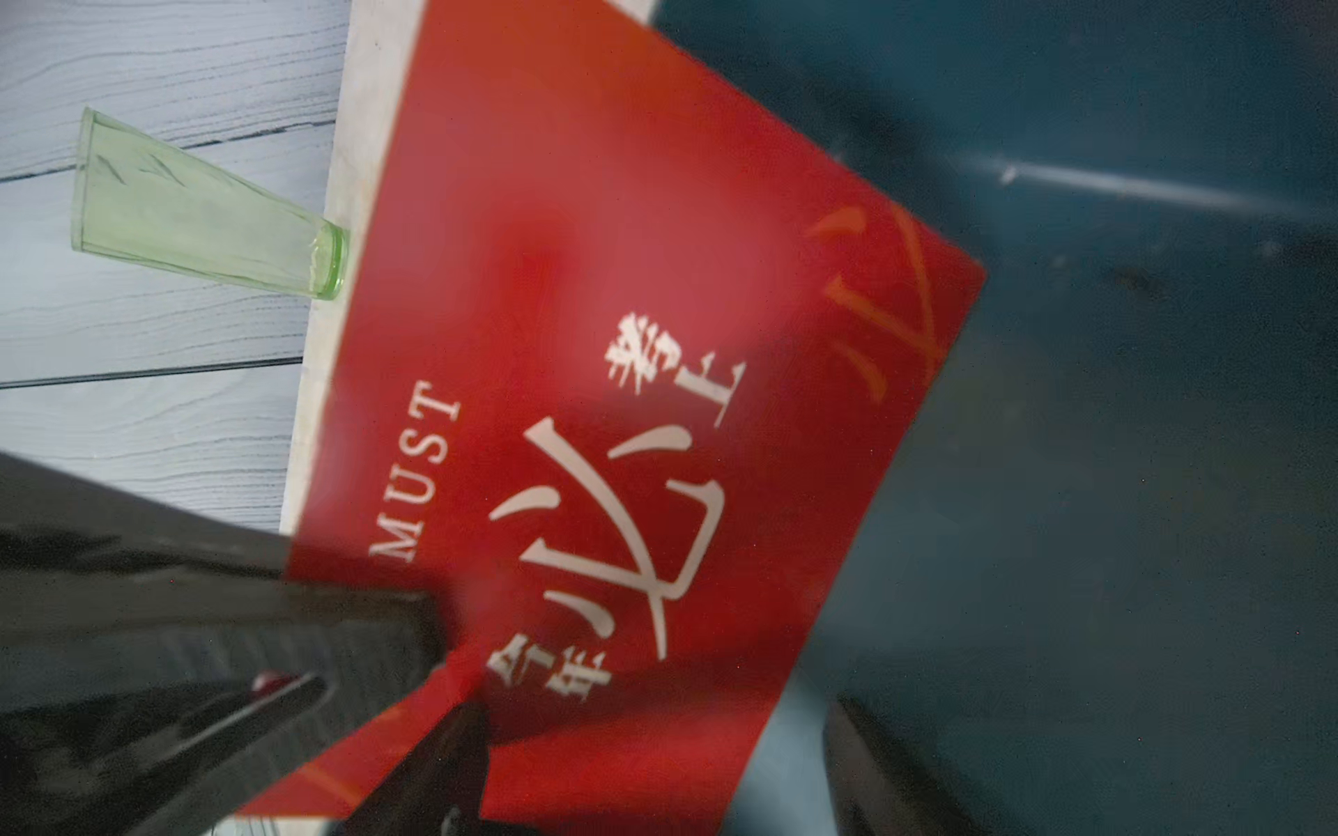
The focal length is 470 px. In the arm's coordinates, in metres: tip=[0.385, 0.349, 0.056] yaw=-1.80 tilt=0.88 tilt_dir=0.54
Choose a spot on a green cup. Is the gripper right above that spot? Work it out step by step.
Green cup: pixel (164, 210)
Going straight down, the gripper lands at: (666, 701)
Error right in the picture ≈ -0.358 m
Error up in the picture ≈ 0.204 m
Picture right, in the arm's axes = (cos(yaw), sin(yaw)) = (cos(-1.80), sin(-1.80)) = (-0.227, -0.974)
Picture up, in the arm's axes = (-sin(yaw), cos(yaw)) = (0.974, -0.227)
Move = error right · picture right + error up · picture up = -0.358 · (-0.227, -0.974) + 0.204 · (0.974, -0.227) = (0.280, 0.302) m
Target = tip + move = (0.385, 0.349) + (0.280, 0.302) = (0.665, 0.651) m
Length of the move = √(0.280² + 0.302²) = 0.412 m
Lined up (within 0.02 m)? 0.412 ≥ 0.02, so no
